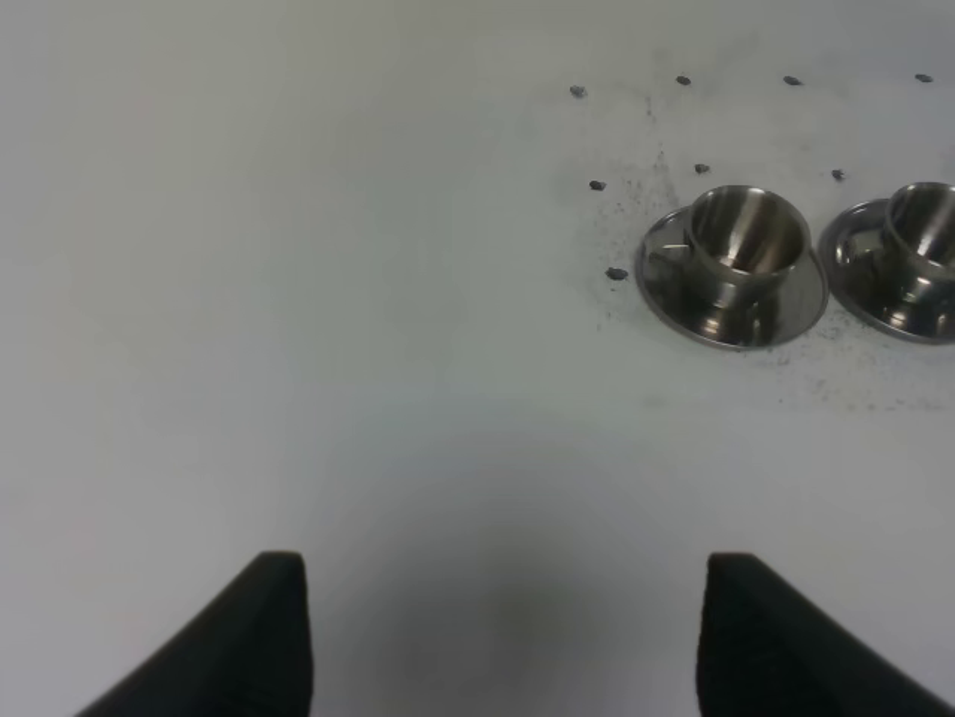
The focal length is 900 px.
For the fingertips to be even with the cup located at (748, 238), the arm must advance 13.2 inches.
In this image, the cup located at (748, 238) sits on the gripper's right.
